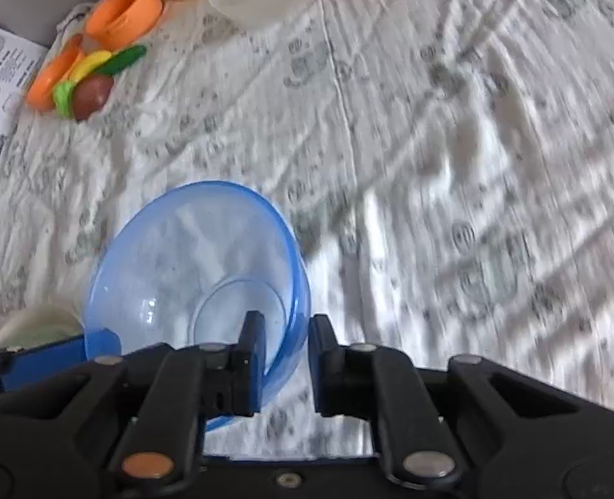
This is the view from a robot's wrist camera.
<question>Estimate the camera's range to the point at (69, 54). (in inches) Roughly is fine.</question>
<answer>around 20 in</answer>
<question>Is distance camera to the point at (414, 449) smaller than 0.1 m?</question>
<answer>yes</answer>
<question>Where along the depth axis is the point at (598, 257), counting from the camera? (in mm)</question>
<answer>around 190 mm</answer>
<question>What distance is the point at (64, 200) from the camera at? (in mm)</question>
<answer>around 388 mm</answer>
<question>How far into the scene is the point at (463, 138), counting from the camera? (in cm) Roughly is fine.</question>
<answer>around 25 cm</answer>
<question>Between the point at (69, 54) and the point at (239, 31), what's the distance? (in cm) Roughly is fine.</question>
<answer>around 28 cm</answer>
